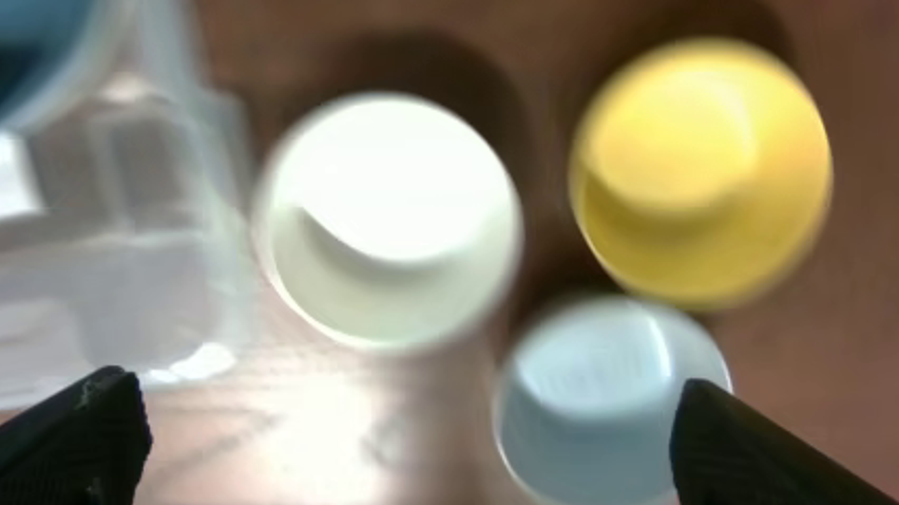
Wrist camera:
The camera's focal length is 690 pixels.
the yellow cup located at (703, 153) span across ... 4.9 inches
